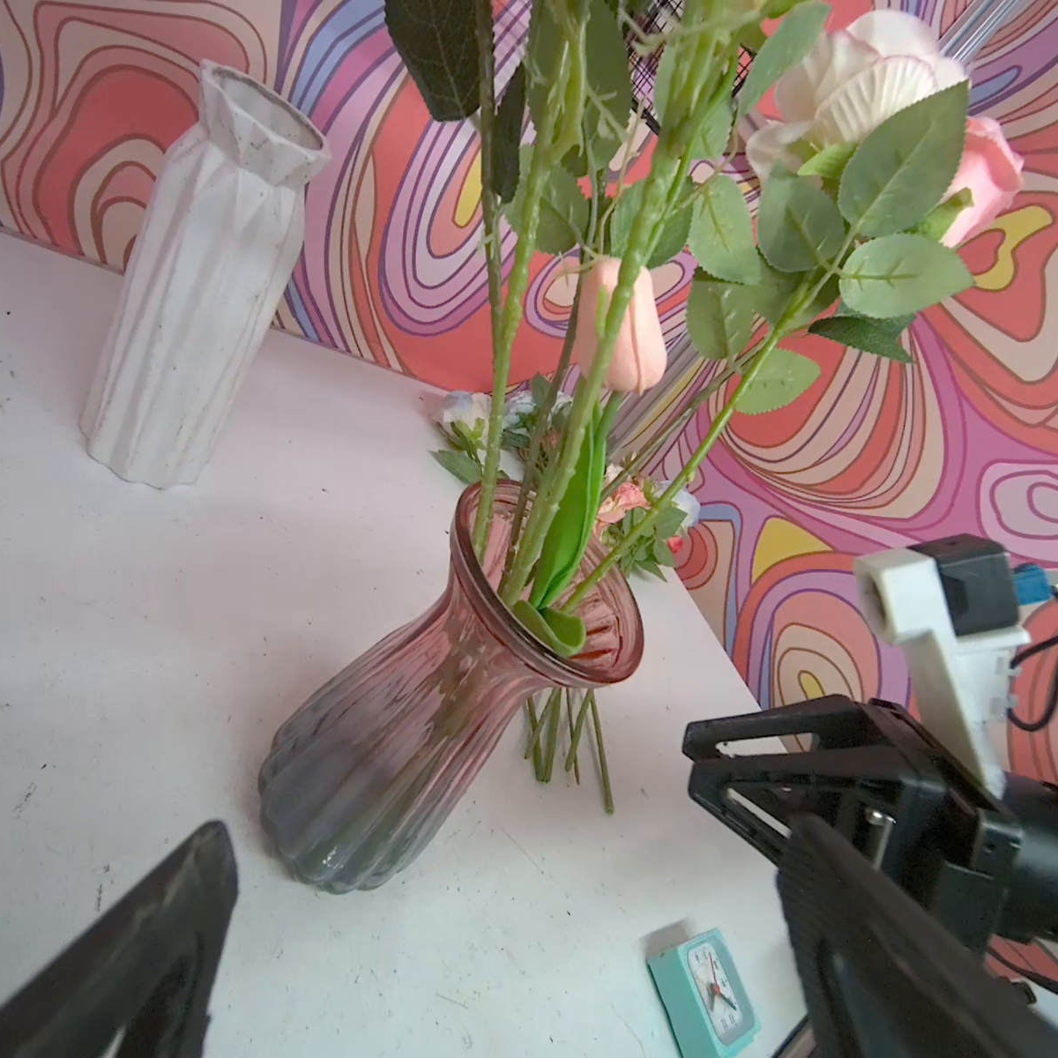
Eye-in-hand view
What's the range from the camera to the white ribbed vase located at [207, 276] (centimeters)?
32.9
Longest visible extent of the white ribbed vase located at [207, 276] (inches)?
9.7
